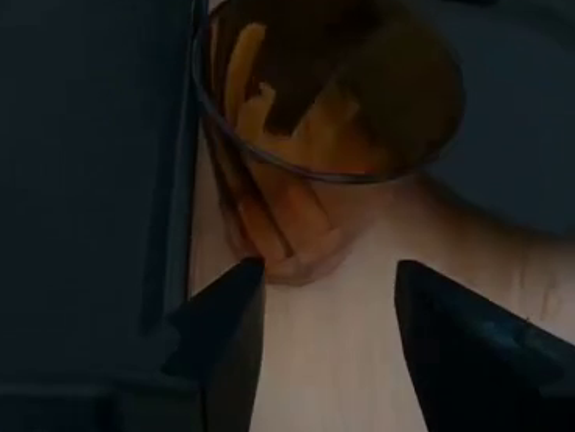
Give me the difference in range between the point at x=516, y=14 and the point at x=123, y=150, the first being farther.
3.7 inches
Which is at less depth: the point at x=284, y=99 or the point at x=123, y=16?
the point at x=284, y=99
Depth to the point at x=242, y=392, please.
3.1 inches
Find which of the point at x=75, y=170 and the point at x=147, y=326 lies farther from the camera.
the point at x=75, y=170
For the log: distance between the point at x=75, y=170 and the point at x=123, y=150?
1.0 inches
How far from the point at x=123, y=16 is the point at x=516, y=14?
10.8 inches
